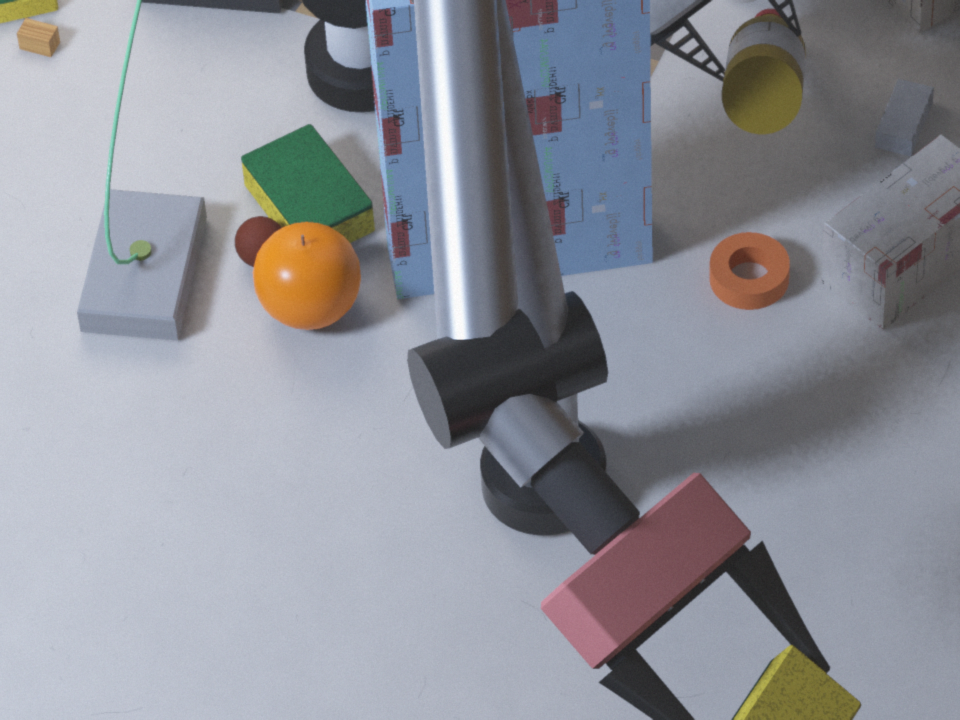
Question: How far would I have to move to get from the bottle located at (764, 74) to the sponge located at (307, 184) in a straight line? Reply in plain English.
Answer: ~0.37 m

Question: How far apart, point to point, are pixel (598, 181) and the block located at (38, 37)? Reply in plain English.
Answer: Close to 0.51 m.

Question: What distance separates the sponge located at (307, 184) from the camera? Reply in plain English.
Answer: Estimated at 3.26 m.

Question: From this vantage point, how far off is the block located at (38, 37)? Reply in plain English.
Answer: The block located at (38, 37) sits about 3.39 m away.

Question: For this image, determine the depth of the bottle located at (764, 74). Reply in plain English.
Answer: Close to 3.14 m.

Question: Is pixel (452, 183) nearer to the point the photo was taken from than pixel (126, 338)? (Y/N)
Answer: Y.

